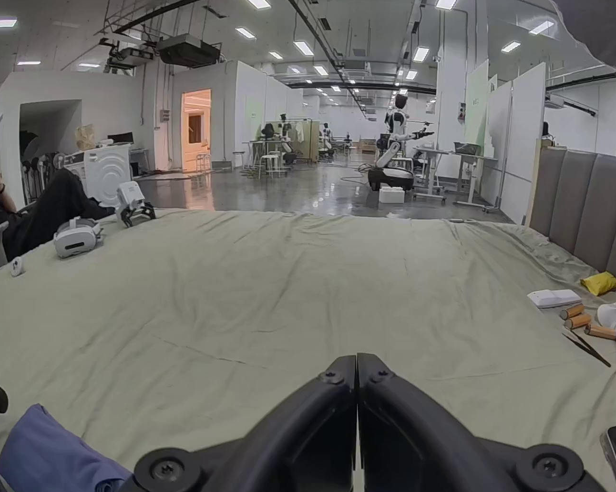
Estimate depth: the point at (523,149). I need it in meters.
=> 2.052 meters
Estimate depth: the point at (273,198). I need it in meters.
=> 3.791 meters
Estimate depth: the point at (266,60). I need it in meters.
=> 6.460 meters
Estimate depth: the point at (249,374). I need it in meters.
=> 0.339 meters
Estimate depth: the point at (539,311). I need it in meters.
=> 0.388 meters
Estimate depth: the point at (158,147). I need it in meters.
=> 6.465 meters
